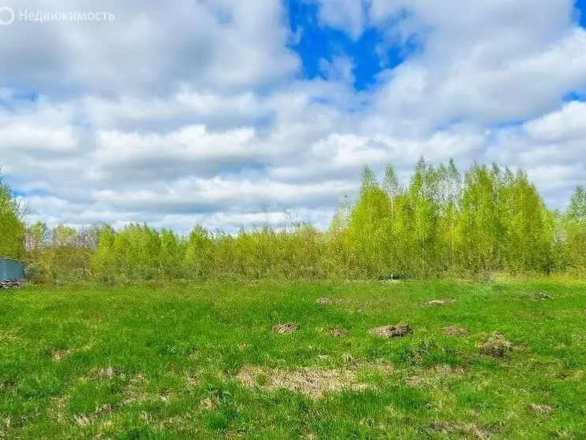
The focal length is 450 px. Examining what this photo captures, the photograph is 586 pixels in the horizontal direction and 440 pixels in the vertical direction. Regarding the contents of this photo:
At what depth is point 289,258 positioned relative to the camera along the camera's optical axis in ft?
171

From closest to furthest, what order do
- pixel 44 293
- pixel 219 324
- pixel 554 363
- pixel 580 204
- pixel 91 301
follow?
1. pixel 554 363
2. pixel 219 324
3. pixel 91 301
4. pixel 44 293
5. pixel 580 204

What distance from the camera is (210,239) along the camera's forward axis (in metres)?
60.4

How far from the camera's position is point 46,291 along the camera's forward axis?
3255 cm

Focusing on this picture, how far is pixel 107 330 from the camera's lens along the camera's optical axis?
17202 mm

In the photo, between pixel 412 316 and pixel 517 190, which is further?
pixel 517 190

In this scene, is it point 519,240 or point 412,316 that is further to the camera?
point 519,240

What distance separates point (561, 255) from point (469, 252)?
375 inches

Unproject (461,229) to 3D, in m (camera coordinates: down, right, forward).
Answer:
(1.03, 18.19, 48.95)

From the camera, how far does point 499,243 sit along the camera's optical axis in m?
47.9

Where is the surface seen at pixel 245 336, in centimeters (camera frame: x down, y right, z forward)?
(410, -169, 1598)

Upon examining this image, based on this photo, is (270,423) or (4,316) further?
(4,316)

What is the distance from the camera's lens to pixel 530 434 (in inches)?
299

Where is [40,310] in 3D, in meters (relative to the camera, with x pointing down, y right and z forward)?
(4.37, -12.19, 21.96)

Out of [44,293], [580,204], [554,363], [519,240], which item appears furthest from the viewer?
[580,204]

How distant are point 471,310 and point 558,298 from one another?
7.66m

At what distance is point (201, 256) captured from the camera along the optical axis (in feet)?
190

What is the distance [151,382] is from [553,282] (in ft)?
114

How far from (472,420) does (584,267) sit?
4577cm

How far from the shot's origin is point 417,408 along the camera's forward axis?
29.4 feet

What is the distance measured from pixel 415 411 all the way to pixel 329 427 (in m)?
1.92

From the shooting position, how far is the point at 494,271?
47.5 m

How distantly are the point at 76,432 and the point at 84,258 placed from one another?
66.9 m
